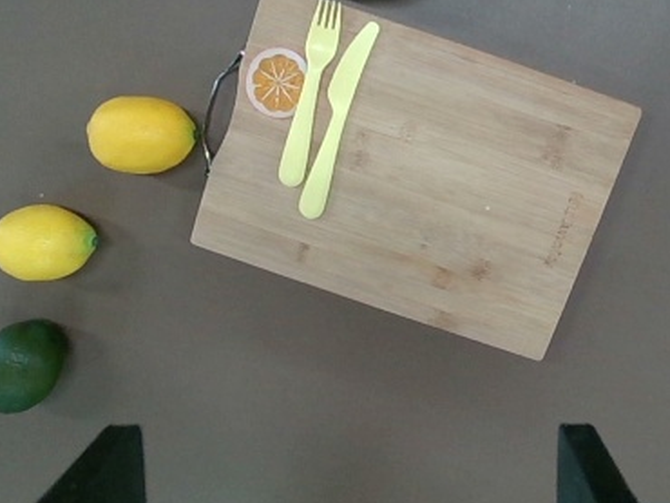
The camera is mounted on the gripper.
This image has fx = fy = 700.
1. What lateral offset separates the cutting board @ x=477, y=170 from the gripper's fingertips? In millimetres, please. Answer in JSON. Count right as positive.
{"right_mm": 77}
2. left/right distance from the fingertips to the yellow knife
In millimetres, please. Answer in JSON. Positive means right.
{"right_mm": -37}
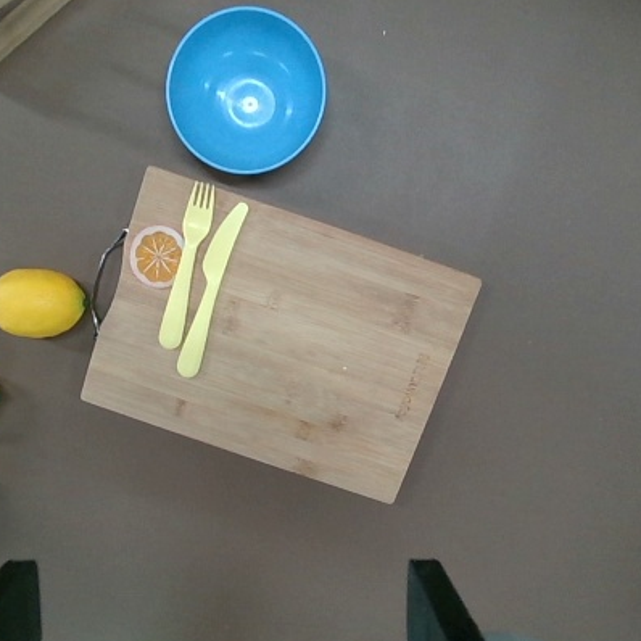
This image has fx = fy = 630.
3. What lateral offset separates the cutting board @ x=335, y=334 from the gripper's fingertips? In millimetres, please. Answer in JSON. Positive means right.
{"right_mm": 77}
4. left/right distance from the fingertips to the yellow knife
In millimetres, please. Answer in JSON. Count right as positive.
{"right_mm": -37}
